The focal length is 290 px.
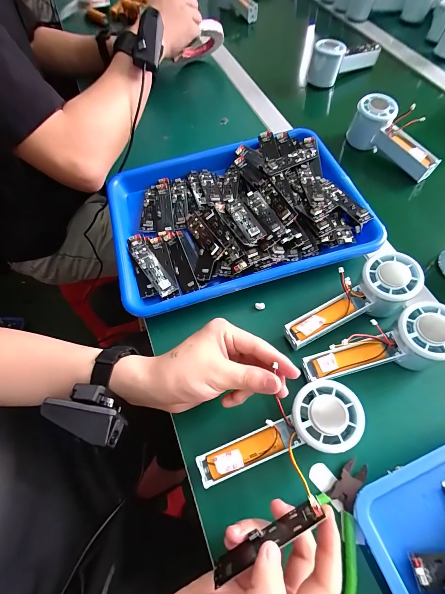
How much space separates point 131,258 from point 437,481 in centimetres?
40.3

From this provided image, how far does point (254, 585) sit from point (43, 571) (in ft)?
0.728

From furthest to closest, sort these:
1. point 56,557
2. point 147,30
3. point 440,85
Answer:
1. point 440,85
2. point 147,30
3. point 56,557

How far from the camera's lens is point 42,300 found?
80.8 cm

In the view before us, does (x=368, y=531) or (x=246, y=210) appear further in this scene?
(x=246, y=210)

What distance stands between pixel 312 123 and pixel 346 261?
17.96 inches

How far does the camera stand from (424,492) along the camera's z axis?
0.265 metres

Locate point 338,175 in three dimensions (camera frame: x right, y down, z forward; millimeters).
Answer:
(166, -173, 419)

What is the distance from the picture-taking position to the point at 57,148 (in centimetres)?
36.8

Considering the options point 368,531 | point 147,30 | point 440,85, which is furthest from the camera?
point 440,85

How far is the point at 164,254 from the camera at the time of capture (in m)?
0.392

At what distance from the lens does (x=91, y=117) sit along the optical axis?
0.392 metres

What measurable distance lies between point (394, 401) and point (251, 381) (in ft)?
0.570

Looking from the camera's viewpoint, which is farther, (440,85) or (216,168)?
(440,85)

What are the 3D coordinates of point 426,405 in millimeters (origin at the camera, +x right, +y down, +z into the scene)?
(212, 112, 305)

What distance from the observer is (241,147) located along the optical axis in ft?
1.489

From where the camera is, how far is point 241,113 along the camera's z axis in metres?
0.726

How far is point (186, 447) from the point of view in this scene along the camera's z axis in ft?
0.995

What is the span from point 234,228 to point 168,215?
4.40 inches

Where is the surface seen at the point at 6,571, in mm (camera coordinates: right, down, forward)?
(-191, 242, 260)

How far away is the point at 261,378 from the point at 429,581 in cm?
19.9

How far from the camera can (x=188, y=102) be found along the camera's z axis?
677mm

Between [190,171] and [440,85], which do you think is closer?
[190,171]
